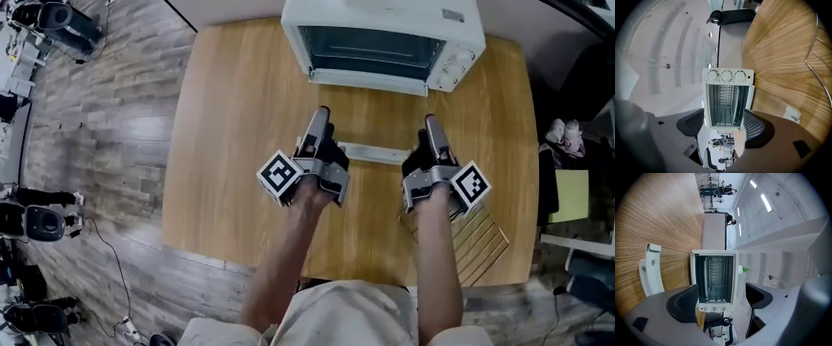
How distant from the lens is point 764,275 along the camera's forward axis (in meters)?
2.335

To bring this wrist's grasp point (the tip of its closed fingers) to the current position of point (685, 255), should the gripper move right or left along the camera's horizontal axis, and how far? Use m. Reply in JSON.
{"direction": "left", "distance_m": 0.182}

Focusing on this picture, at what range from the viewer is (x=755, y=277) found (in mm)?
2965

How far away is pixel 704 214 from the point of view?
40.3cm

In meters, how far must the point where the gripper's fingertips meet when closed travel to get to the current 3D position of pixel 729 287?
0.219

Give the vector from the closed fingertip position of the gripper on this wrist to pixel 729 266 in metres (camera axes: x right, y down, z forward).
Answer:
(0.035, -0.015, 0.188)

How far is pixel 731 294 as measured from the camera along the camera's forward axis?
0.265 metres

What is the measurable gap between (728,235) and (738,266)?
4922 mm

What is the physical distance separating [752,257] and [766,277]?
1.599 meters

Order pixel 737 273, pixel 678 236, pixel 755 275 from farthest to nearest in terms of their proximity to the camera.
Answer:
pixel 755 275 → pixel 737 273 → pixel 678 236

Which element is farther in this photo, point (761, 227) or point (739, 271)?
point (761, 227)

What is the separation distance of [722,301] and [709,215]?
31.38 inches

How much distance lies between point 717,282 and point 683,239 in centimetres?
45.5

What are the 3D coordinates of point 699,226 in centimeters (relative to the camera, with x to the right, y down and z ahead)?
(-18.5, -28.1, 36.5)

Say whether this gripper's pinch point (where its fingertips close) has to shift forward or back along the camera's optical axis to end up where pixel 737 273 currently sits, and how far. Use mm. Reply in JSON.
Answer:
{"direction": "forward", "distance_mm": 144}

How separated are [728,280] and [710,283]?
25.4cm

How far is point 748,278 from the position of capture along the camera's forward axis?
12.160ft

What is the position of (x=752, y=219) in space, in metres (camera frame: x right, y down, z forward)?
(2.251, -2.956, 2.838)

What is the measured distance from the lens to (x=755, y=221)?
8.684 ft

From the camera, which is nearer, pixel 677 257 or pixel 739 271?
pixel 677 257

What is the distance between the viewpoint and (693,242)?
29.6 centimetres

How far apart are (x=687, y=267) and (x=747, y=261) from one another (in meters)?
4.285

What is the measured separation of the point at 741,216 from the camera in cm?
387.3

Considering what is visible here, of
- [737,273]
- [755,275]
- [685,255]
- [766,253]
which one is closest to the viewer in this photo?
[685,255]

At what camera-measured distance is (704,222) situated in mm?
445

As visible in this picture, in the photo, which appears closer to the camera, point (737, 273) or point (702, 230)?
point (737, 273)

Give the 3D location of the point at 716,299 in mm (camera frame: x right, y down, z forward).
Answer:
(-40, 274, 304)
